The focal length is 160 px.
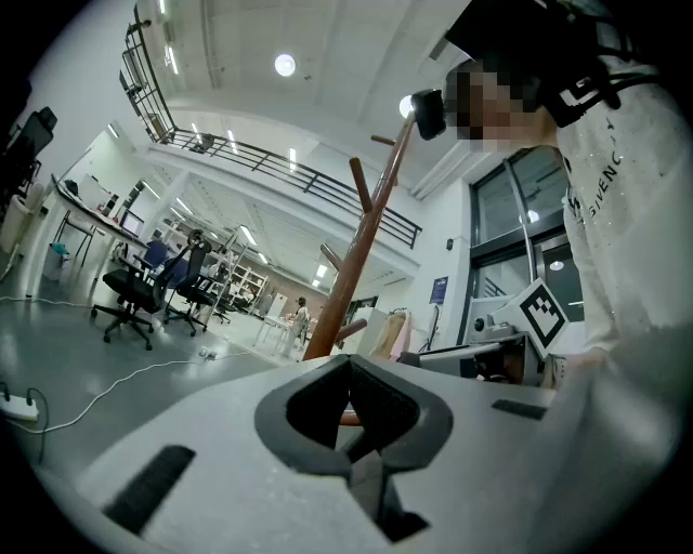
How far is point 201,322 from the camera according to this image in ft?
6.619

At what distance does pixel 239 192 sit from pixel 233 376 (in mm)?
3101

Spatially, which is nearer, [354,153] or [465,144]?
[465,144]

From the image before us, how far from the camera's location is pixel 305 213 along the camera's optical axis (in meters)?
2.864

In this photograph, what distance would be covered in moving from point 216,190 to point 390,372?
457.6 centimetres

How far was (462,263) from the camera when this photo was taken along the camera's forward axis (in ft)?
7.224

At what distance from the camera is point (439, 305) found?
2166mm

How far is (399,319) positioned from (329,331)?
2.182 m

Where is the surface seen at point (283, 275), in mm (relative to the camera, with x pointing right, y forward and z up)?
(-2161, 5303, 36)

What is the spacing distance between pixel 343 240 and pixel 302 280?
2812 mm

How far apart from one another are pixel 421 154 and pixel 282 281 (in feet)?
17.622

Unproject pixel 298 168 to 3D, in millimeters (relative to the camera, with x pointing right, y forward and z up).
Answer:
(-1041, 3037, 2313)

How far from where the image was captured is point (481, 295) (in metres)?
2.043

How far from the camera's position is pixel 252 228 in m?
3.982

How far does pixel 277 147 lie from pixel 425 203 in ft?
12.724

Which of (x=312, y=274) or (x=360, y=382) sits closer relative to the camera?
(x=360, y=382)

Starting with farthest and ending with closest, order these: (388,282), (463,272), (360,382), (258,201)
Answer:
(388,282) → (258,201) → (463,272) → (360,382)

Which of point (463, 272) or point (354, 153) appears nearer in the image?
point (463, 272)

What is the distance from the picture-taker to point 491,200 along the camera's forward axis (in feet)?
8.006

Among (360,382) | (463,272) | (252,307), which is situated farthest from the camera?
(252,307)

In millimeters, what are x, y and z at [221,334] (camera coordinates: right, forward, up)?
(-2316, 2485, -1080)

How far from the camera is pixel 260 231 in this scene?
3.998 m

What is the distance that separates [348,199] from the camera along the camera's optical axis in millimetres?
3174
